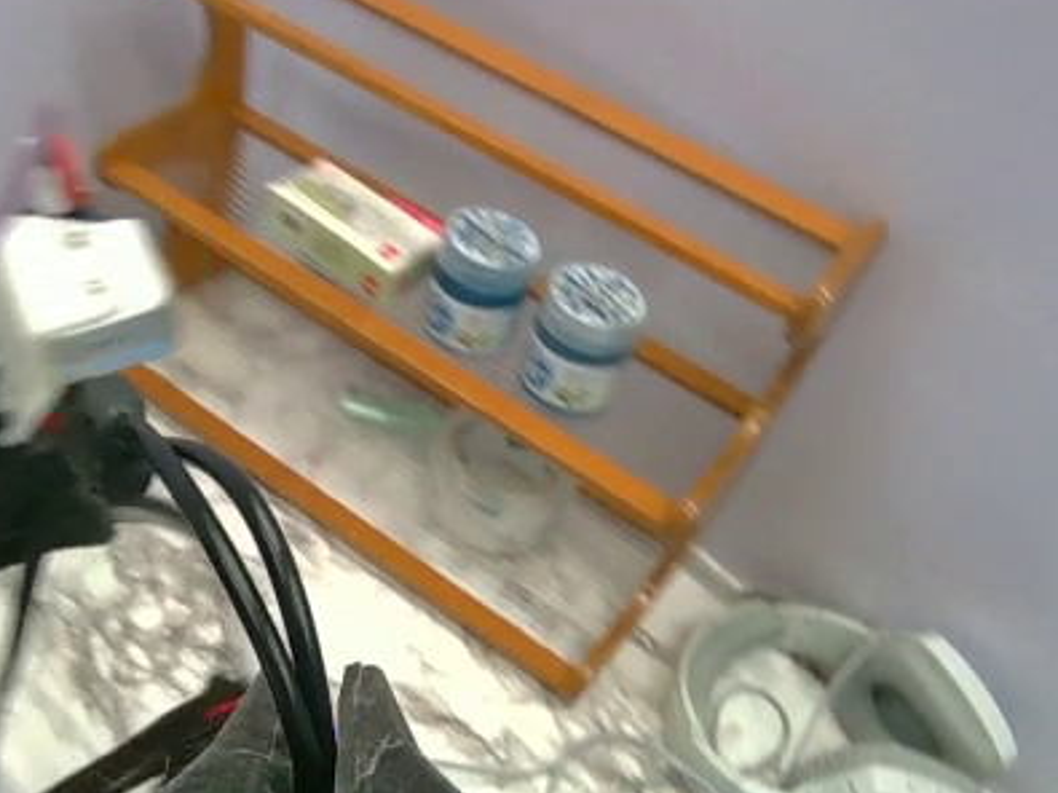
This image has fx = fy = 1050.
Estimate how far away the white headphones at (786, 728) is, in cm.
64.3
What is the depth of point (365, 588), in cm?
75.3
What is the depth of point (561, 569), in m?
0.788
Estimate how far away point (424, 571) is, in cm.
74.1
